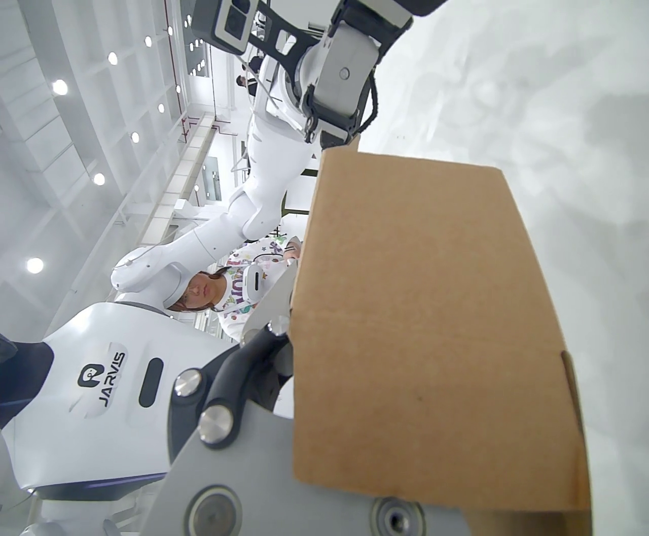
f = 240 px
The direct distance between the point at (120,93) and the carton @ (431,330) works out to 255.9 inches.
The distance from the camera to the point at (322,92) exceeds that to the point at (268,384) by 4.7 inches.
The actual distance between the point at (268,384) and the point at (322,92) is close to 8.2 inches.
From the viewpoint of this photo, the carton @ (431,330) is 2.6 inches away.
